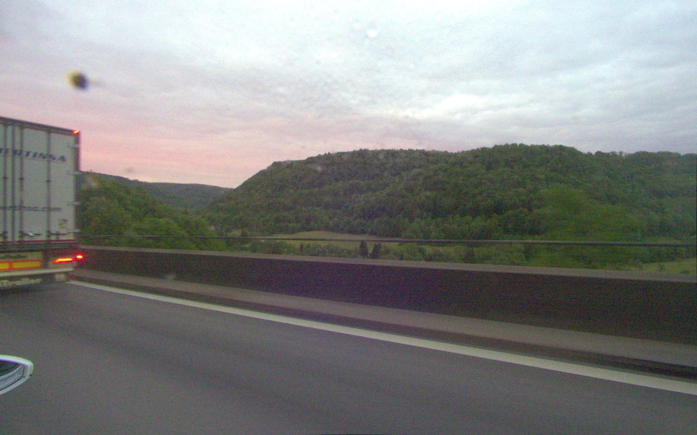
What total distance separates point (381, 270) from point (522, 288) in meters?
2.14

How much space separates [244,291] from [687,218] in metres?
26.7

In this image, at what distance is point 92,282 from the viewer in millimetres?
10029

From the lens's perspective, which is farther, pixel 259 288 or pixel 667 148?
pixel 667 148

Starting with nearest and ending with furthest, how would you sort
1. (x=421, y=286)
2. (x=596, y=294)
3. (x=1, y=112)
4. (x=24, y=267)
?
1. (x=596, y=294)
2. (x=421, y=286)
3. (x=1, y=112)
4. (x=24, y=267)

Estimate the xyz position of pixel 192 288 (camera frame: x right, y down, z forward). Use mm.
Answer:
(-3602, 1415, 8194)

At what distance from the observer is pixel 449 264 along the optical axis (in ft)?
19.0

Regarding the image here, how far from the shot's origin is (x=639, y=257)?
29.5 m

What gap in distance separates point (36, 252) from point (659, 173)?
32649 millimetres

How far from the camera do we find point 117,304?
23.4 ft

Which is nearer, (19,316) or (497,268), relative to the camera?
(497,268)

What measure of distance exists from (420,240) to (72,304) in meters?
7.00

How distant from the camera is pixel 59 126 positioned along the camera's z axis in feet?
27.1

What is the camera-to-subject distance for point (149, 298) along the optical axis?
7.81 m

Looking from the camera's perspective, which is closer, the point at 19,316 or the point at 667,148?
the point at 19,316

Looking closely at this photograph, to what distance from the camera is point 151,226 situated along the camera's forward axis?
41.3 meters

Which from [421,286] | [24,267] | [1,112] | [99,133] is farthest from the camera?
[99,133]

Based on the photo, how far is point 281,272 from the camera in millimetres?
7260

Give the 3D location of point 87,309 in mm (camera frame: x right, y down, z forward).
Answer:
(-4936, 1545, 6722)

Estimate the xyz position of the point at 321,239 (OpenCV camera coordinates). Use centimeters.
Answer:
(-52, 29, 686)

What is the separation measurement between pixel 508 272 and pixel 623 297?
129 cm

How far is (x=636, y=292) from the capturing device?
13.9ft

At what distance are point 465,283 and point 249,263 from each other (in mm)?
4561
